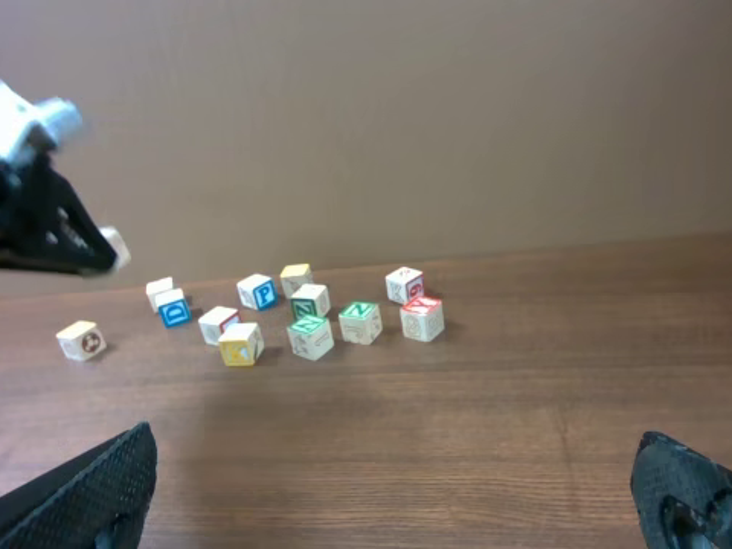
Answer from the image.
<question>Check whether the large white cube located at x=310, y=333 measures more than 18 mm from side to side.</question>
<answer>Yep.</answer>
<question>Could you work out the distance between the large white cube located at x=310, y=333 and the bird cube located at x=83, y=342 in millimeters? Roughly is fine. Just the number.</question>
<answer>261</answer>
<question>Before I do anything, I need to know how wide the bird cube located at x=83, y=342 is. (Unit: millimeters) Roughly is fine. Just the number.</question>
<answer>41</answer>
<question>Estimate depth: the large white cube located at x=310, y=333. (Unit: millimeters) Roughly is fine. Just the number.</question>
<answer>457</answer>
